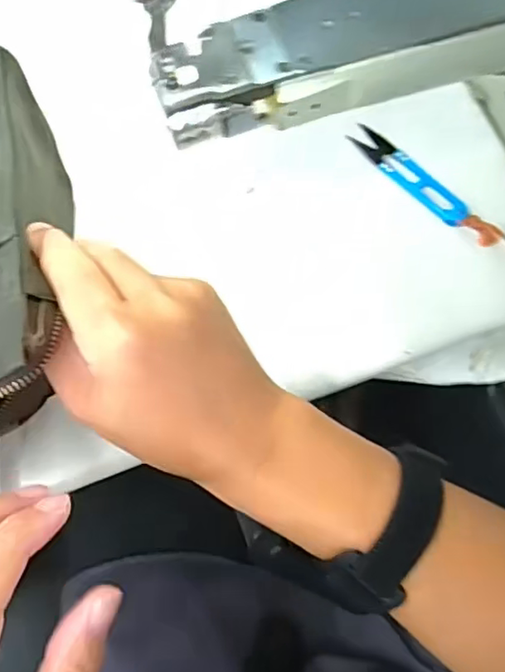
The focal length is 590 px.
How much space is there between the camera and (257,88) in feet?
0.946

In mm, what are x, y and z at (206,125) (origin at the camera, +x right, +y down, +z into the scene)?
(-23, -105, 297)

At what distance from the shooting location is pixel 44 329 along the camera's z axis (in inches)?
9.42

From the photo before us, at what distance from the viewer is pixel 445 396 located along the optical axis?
1.776 ft

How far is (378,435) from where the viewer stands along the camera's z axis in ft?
2.004

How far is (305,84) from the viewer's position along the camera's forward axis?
296 millimetres

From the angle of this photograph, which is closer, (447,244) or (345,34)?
(345,34)

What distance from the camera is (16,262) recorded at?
0.810 feet

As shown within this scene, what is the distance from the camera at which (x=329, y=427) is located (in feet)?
0.906

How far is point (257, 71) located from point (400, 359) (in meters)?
0.198

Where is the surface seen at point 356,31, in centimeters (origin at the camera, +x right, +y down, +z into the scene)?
(5.2, -15.2, 29.8)

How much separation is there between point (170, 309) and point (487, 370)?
0.278 m

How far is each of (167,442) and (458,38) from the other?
9.58 inches

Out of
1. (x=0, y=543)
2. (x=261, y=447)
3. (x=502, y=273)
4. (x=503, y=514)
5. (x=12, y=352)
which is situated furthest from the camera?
(x=502, y=273)

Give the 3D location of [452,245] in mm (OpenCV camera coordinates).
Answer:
(137, -62, 409)

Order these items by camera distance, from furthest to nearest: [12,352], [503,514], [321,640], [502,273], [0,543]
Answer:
1. [321,640]
2. [502,273]
3. [503,514]
4. [12,352]
5. [0,543]

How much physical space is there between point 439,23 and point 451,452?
1.206 feet

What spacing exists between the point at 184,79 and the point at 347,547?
23.0 cm

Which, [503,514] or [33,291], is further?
[503,514]

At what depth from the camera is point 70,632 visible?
21.4cm

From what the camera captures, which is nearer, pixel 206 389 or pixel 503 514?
pixel 206 389

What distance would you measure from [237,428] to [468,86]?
0.338 metres

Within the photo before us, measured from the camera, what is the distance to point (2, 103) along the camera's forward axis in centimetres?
29.0
